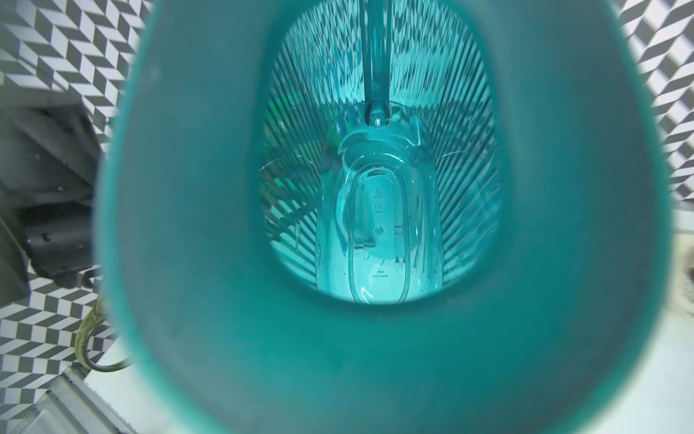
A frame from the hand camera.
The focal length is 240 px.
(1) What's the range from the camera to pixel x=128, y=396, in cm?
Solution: About 44.1 centimeters
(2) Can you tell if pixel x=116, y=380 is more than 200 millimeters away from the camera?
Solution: Yes
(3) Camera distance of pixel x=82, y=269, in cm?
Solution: About 19.9 centimeters
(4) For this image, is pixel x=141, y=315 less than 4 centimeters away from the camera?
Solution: No
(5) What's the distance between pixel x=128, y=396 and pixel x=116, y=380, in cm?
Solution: About 4.7 centimeters
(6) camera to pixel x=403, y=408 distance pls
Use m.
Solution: About 0.069 meters
